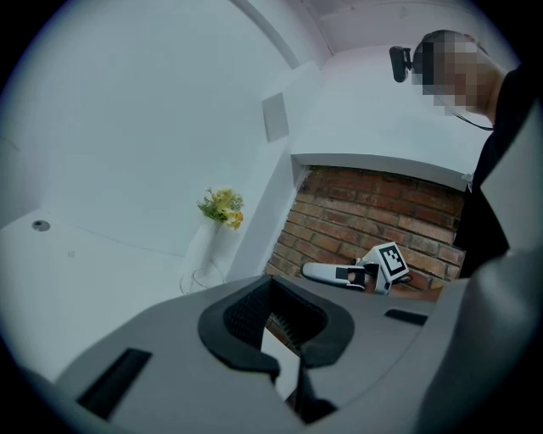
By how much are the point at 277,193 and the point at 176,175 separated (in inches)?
16.36

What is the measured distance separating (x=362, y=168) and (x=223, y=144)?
1.919 feet

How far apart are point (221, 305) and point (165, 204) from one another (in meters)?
0.50

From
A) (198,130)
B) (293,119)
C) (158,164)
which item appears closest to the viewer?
(158,164)

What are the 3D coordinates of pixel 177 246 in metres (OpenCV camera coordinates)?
(-0.384, 0.124, 0.452)

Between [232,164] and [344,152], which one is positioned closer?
[344,152]

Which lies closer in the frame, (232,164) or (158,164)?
(158,164)

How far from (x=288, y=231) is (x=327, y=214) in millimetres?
199

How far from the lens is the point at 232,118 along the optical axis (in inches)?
18.31

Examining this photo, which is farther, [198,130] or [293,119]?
[293,119]

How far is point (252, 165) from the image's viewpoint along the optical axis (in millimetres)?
599

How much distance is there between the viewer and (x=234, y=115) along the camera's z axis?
1.527ft

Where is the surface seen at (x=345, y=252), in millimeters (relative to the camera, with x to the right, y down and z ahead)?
(282, 137, 437)

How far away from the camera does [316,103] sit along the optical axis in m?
0.59

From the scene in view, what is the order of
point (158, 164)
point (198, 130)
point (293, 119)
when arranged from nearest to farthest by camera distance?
point (158, 164) → point (198, 130) → point (293, 119)

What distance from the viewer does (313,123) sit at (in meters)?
0.55

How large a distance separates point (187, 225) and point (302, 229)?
1.618 ft

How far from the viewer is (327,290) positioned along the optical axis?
0.08 meters

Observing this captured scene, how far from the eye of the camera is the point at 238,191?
1.919ft

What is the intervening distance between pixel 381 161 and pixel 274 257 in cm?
60.5

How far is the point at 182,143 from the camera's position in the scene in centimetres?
37.3

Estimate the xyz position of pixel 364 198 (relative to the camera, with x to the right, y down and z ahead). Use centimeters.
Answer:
(37.7, -7.1, 45.1)

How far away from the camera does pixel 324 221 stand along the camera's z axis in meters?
0.53
